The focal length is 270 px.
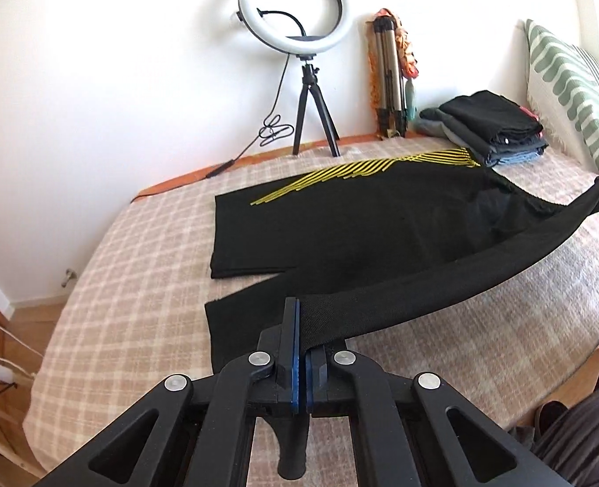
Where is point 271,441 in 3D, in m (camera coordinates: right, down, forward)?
(-0.019, 0.138, 0.150)

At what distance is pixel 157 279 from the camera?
1.012 feet

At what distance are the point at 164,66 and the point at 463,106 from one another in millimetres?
698

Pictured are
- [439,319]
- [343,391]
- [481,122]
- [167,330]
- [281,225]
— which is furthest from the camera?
[481,122]

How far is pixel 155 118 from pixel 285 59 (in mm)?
331

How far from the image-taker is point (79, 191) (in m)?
0.57

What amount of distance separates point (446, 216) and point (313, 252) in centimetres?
16.1

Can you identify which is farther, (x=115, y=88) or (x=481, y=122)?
(x=115, y=88)

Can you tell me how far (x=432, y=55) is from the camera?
1.657ft

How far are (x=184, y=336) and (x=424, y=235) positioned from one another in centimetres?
26.7

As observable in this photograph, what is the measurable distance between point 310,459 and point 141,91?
0.70m

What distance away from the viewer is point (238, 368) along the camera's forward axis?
0.07m

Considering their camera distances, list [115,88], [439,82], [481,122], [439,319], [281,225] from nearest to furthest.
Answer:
[439,319], [281,225], [481,122], [115,88], [439,82]

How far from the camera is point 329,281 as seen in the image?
9.66 inches

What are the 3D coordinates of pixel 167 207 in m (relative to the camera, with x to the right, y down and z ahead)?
(-0.253, -0.067, 0.469)

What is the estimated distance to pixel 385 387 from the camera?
66 millimetres

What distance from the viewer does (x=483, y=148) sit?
0.39 m

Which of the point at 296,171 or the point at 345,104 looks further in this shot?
the point at 345,104

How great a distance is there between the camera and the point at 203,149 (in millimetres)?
593

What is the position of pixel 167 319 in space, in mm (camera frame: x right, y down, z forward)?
(-142, 82, 255)

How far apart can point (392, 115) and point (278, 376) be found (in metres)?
0.61

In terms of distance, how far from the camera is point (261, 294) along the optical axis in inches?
9.65
